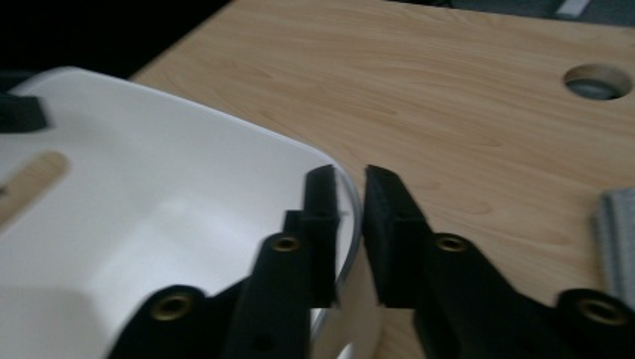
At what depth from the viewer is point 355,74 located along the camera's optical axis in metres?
0.376

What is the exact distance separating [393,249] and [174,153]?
19.4cm

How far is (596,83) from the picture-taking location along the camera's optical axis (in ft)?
0.953

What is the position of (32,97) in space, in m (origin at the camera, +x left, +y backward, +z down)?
(0.179, -0.203, -0.051)

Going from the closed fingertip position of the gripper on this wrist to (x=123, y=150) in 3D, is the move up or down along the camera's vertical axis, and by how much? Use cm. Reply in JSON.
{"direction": "up", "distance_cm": 2.8}

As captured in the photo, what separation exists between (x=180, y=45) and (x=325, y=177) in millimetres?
545

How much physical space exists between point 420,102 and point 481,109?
0.057 meters

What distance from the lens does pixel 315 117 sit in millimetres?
349

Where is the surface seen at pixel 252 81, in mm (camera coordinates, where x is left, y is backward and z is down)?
(83, -419, -126)

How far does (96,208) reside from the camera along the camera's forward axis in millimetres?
264

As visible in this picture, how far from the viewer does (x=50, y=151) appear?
22.9 centimetres

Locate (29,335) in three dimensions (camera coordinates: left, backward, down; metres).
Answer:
(0.197, -0.222, 0.108)

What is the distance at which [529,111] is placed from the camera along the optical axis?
0.286 meters

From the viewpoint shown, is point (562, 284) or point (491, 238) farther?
point (491, 238)

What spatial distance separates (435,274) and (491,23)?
1.337ft

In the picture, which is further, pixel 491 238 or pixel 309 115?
pixel 309 115

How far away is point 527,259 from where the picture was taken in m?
0.216

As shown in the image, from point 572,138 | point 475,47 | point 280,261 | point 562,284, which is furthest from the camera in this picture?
point 475,47

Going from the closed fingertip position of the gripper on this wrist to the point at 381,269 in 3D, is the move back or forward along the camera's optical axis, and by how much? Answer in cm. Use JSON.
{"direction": "back", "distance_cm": 3.3}

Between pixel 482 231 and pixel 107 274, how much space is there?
29.2 centimetres

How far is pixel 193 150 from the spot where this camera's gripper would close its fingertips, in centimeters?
13.5

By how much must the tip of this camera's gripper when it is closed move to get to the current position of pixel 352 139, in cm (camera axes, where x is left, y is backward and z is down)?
(-2.6, -20.5, -4.5)

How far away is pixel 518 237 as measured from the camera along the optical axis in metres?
0.226

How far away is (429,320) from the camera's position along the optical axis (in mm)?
65

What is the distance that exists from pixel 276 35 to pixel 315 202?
45.3 cm

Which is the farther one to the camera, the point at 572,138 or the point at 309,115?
the point at 309,115

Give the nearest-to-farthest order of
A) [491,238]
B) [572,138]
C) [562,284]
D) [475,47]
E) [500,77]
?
[562,284], [491,238], [572,138], [500,77], [475,47]
